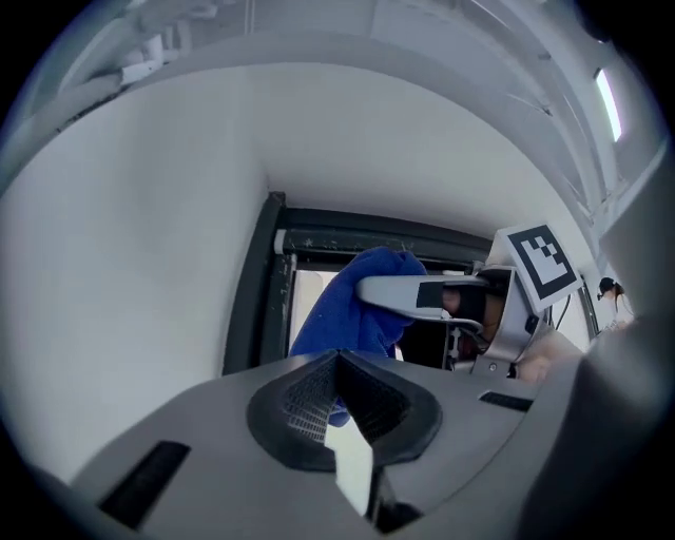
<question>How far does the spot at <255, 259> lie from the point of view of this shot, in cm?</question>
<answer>23.8cm.</answer>
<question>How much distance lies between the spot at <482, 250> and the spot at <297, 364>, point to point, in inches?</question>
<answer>20.1in.</answer>
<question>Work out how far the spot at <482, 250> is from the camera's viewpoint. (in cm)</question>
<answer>34.8cm.</answer>
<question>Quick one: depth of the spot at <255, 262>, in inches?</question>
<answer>9.3in.</answer>
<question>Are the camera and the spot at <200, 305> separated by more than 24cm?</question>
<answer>No.</answer>
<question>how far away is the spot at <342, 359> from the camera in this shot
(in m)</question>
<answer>0.095m.</answer>
